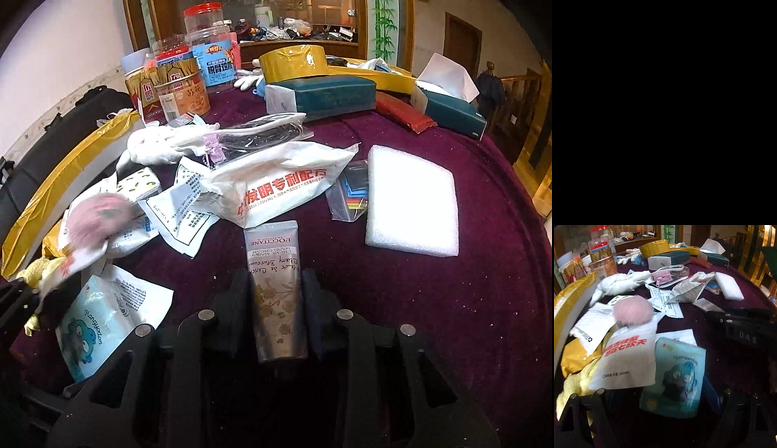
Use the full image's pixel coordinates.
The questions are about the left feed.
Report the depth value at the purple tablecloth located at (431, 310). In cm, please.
9.8
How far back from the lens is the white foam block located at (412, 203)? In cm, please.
11.6
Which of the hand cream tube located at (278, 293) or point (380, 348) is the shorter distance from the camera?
point (380, 348)
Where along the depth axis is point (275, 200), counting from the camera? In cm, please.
14.3
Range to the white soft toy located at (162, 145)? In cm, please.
18.1
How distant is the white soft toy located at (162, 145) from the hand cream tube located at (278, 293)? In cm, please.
17.8
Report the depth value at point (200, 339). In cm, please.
6.2
